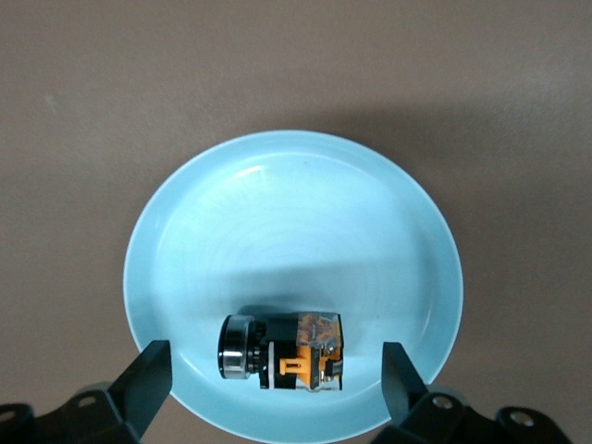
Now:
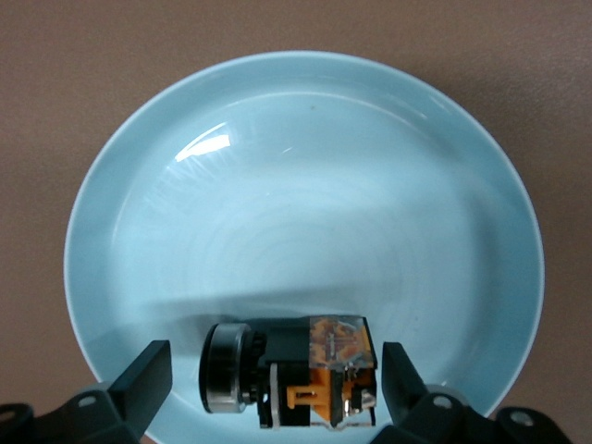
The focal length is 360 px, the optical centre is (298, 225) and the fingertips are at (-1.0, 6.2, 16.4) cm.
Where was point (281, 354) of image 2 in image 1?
[276, 336]
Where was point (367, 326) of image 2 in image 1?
[340, 319]
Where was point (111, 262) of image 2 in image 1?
[155, 267]
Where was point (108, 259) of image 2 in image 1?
[153, 265]
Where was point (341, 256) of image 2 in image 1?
[323, 267]
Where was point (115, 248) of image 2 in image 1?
[158, 258]
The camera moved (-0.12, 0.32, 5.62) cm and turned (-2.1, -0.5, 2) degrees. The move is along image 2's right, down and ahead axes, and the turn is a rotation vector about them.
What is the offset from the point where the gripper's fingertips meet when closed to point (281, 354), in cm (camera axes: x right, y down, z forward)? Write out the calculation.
Match in image 1: (276, 336)
Lens distortion: small
Corrected for the turn = (276, 336) rotated by (2.1, 0.5, -2) degrees = (283, 322)
Parallax in y = 322 - 354 = -32 px
Pixels from centre = 322 - 225 = 97 px
Depth = (focal length × move down - pixels from centre × move ahead) / parallax = (360 × 0.32 - 97 × 5.62) / (-32) = (115.2 - 545.14) / (-32) = -429.94 / (-32) = 13.4 cm
Right of the camera = (x - centre x) × depth / focal length = (281 - 298) × 13.4 / 360 = -0.6 cm
Down from the camera = (y - centre y) × depth / focal length = (354 - 225) × 13.4 / 360 = 4.8 cm
Offset = (right, down, depth) - fingertips = (-0.6, 4.8, 13.4) - (-1.0, 6.2, 16.4) = (0.4, -1.4, -3.0) cm
Between the fingers? maybe
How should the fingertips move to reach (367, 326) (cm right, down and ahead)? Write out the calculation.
Match in image 1: (340, 319)
Lens distortion: small
Corrected for the turn = (340, 319) rotated by (2.1, 0.5, -2) degrees = (346, 304)
Parallax in y = 304 - 326 = -22 px
Pixels from centre = 304 - 225 = 79 px
Depth = (focal length × move down - pixels from centre × move ahead) / parallax = (360 × 0.32 - 79 × 5.62) / (-22) = (115.2 - 443.98) / (-22) = -328.78 / (-22) = 14.9 cm
Right of the camera = (x - centre x) × depth / focal length = (367 - 298) × 14.9 / 360 = 2.9 cm
Down from the camera = (y - centre y) × depth / focal length = (326 - 225) × 14.9 / 360 = 4.2 cm
Offset = (right, down, depth) - fingertips = (2.9, 4.2, 14.9) - (-1.0, 6.2, 16.4) = (3.9, -2.0, -1.5) cm
Between the fingers? no
